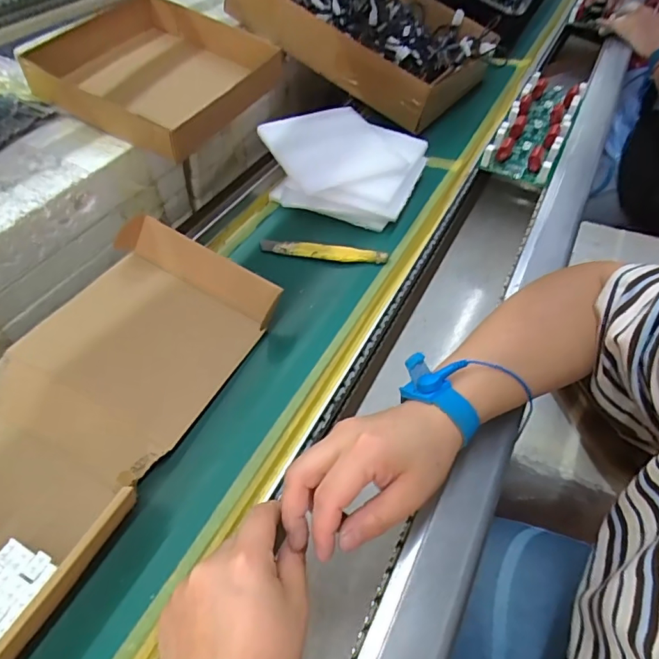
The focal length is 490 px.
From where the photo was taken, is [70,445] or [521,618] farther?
[521,618]

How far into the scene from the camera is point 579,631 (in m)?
0.290

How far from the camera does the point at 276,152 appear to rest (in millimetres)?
558

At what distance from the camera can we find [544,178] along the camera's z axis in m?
0.616

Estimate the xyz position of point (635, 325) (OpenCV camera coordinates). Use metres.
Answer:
(0.216, -0.003, 0.344)

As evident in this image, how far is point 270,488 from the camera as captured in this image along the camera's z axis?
13.92 inches

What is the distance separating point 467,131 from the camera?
69.6 centimetres

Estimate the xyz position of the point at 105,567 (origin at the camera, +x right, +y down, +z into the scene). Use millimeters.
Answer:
(-142, 151, 308)

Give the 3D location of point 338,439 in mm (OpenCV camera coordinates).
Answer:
(5, 67, 298)

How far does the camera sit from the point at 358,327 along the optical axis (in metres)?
0.446

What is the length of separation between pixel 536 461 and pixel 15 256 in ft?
2.061

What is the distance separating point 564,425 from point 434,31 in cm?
64.7

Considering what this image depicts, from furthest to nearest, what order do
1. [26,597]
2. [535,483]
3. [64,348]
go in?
[535,483]
[64,348]
[26,597]

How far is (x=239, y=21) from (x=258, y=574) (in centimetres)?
77.2

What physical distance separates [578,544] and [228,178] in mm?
638

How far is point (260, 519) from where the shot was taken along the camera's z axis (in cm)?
28.3

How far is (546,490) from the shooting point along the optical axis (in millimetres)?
633

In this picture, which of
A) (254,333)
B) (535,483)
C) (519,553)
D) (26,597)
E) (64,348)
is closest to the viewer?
(26,597)

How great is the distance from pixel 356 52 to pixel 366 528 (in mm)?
592

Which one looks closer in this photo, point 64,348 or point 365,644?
point 365,644

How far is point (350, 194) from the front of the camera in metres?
0.524

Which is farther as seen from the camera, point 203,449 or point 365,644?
point 203,449

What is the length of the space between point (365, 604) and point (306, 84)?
77.9 cm
